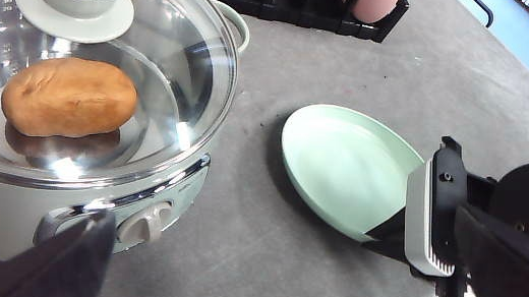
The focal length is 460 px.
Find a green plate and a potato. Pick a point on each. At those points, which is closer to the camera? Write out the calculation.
Green plate: at (350, 164), depth ~ 56.1 cm
Potato: at (71, 98), depth ~ 34.3 cm
Depths: 34.3 < 56.1
Closer: potato
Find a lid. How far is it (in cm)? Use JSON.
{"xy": [176, 80], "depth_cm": 44.2}
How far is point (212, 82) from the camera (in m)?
0.37
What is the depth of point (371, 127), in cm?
60.6
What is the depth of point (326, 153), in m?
0.56
